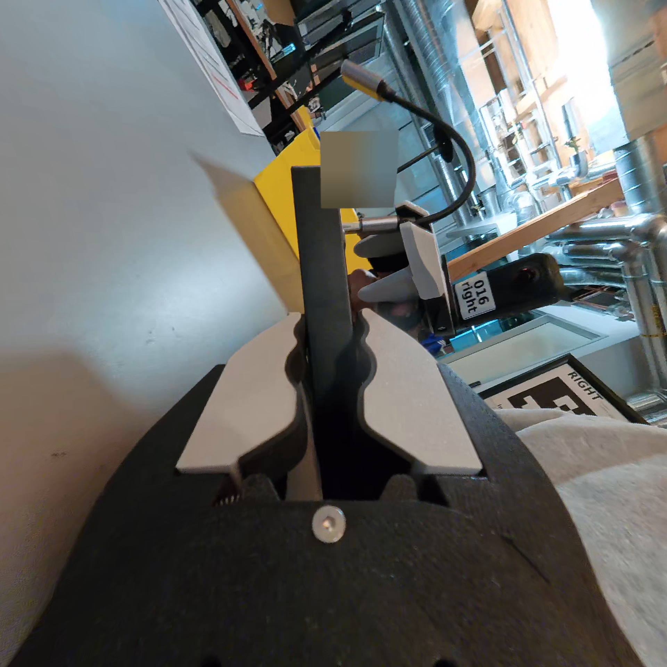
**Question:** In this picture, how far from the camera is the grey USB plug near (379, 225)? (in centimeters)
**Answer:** 16.3

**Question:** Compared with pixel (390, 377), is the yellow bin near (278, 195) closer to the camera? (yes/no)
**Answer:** no

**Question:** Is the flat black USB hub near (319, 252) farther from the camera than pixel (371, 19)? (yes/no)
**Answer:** no

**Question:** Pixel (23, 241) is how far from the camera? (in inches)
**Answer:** 4.0

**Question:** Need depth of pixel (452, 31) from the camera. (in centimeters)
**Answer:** 362.8

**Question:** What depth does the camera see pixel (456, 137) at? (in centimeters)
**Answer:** 16.4

